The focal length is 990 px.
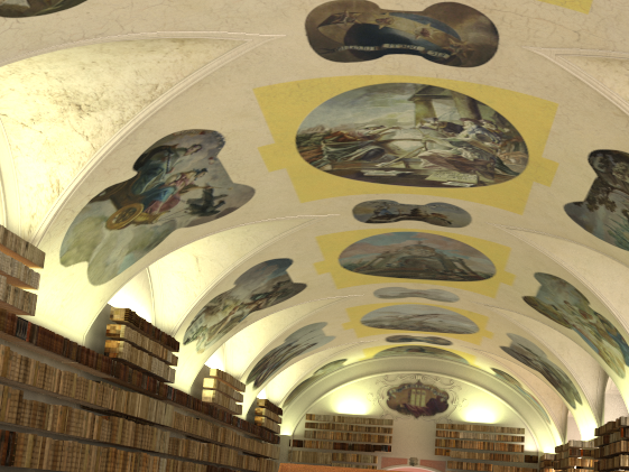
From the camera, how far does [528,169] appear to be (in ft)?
53.4

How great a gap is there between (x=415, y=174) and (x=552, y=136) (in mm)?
3680

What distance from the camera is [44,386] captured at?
14.6m

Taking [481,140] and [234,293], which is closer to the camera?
[481,140]

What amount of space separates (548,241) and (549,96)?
22.5ft

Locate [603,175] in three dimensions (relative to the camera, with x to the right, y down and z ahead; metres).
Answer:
(4.44, -0.93, 15.06)

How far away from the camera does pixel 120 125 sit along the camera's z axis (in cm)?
1393

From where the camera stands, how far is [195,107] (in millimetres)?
14162

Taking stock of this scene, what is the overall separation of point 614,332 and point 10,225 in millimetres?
13216

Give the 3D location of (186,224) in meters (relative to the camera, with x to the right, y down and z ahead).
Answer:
(-2.27, -0.19, 18.06)

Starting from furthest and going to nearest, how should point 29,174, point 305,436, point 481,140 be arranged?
point 305,436 > point 481,140 > point 29,174

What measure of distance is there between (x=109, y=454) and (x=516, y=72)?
9757mm

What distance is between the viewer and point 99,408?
17614mm

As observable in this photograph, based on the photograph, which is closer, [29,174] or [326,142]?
[29,174]

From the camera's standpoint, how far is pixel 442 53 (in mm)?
13056

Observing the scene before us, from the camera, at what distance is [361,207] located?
20.0 m

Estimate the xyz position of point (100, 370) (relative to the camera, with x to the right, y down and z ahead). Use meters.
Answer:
(-3.58, 2.27, 16.90)

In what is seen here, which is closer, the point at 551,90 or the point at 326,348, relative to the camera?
the point at 551,90

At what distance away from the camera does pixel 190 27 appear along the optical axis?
12159 millimetres

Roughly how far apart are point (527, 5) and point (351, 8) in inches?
83.4

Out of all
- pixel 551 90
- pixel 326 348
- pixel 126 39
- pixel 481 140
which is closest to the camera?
pixel 126 39

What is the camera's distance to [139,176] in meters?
15.4

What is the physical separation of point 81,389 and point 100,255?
2.21 m
